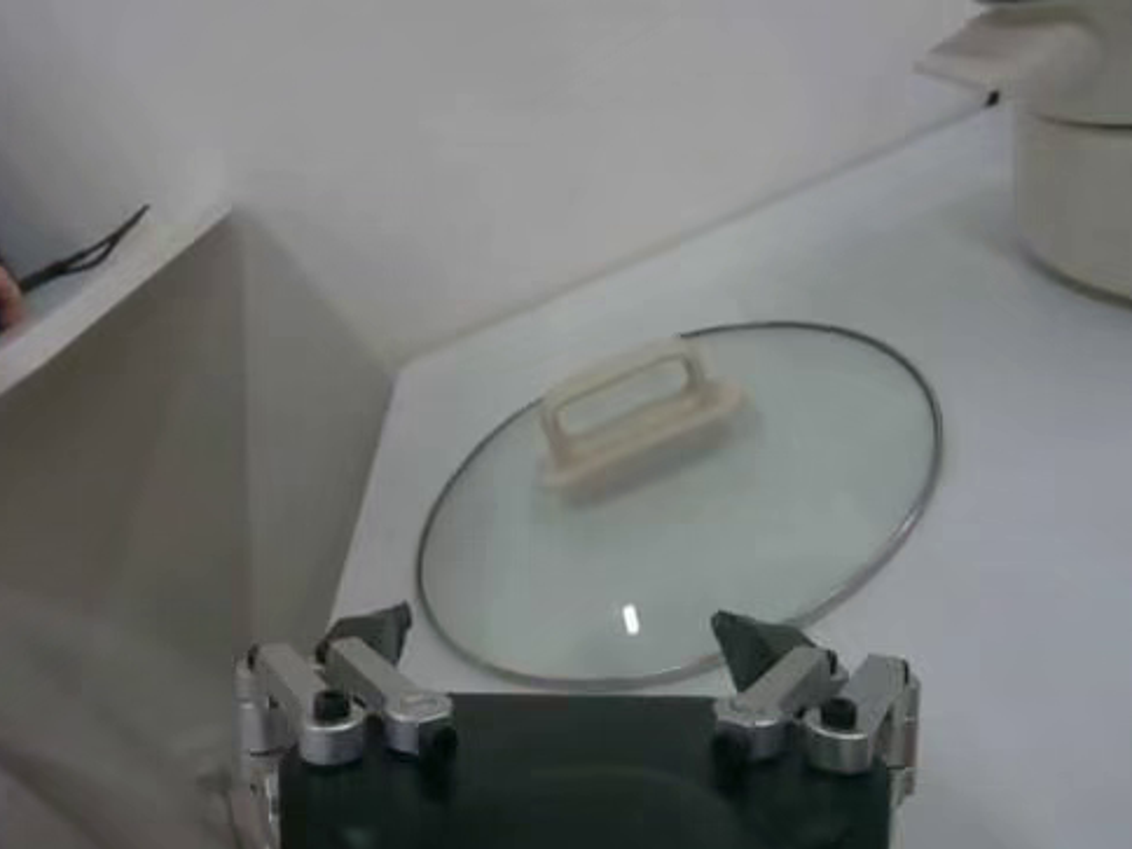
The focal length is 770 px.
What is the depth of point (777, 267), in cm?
54.8
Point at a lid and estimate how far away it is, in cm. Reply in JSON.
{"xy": [667, 497], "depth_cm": 39.1}
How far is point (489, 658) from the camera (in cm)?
35.4
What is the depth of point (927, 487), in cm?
32.2
